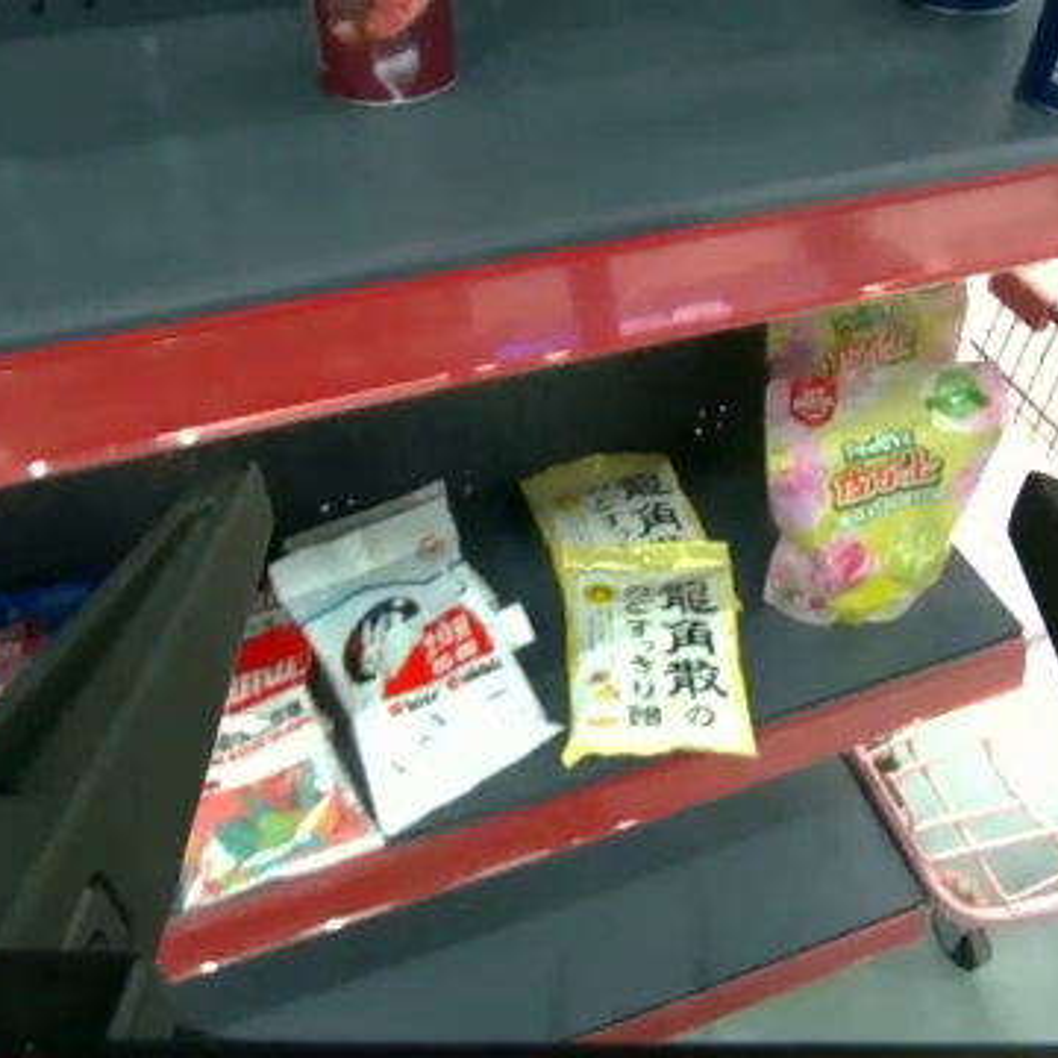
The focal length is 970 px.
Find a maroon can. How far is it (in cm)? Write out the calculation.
Position in the image: (395, 69)
Opposite edges: (318, 52), (454, 52)
Size in pixels = 454 − 318 = 136 px
Real size ≈ 6.0 cm
Distance = focal length × real size ÷ size in pixels = 970 × 6.0 ÷ 136 = 42.8 cm
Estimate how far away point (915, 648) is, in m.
0.737
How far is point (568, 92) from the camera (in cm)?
44.4
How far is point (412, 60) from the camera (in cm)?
42.2
